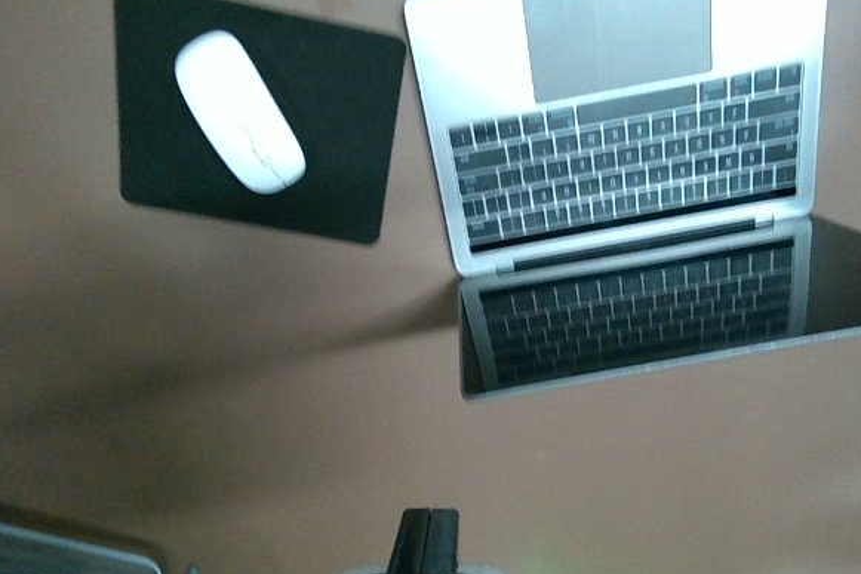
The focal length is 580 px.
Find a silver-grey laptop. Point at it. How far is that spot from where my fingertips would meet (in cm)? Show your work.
Where the fingertips would meet: at (430, 542), depth ≈ 16.4 cm
Silver-grey laptop: at (629, 104), depth ≈ 43.5 cm
Ahead = object depth − fingertip depth = 43.5 − 16.4 = 27.1 cm
Right of the fingertips ≈ 13.4 cm
Down from the fingertips ≈ -23.0 cm
Total distance = √(ahead² + right² + down²) = √(27.1² + 13.4² + (-23.0)²) = 38.0 cm
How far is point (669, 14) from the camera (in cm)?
41.1
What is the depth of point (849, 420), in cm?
56.4
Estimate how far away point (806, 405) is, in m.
0.555
